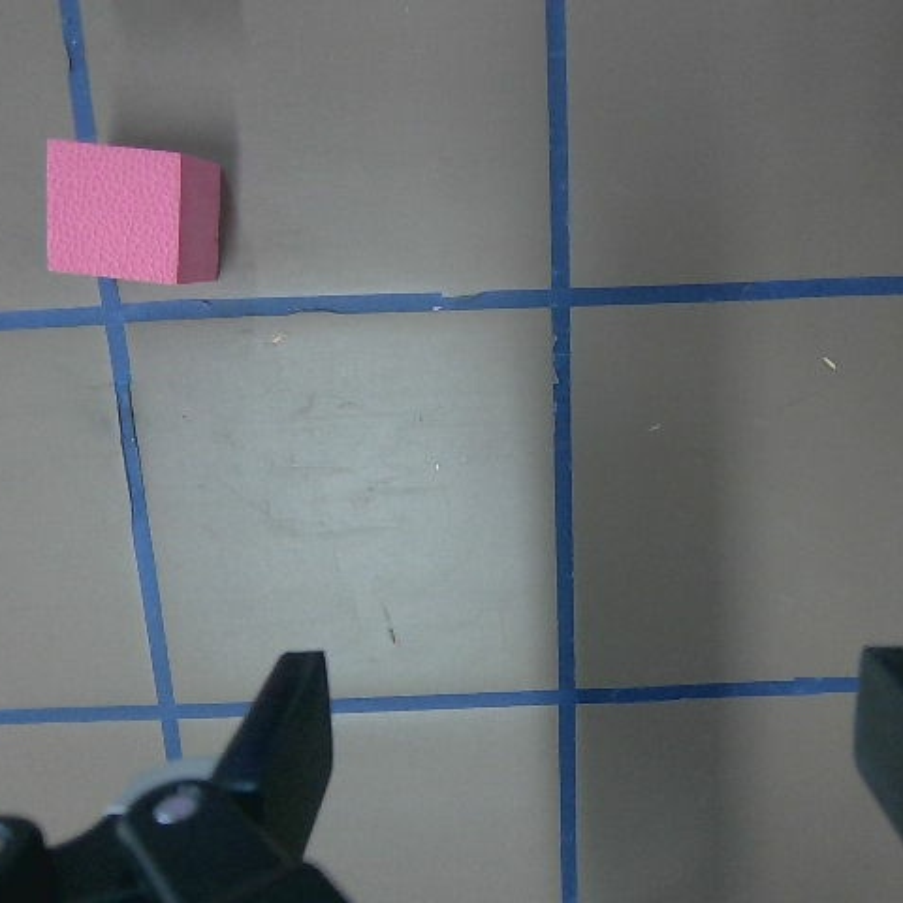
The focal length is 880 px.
What's the range from the camera to the pinkish-red block near 128,211 in inches? Answer: 15.9 in
The pinkish-red block near 128,211 is the target. How far do I shift sideways and vertically to align in inches? Answer: left: 7.9 in, up: 3.7 in
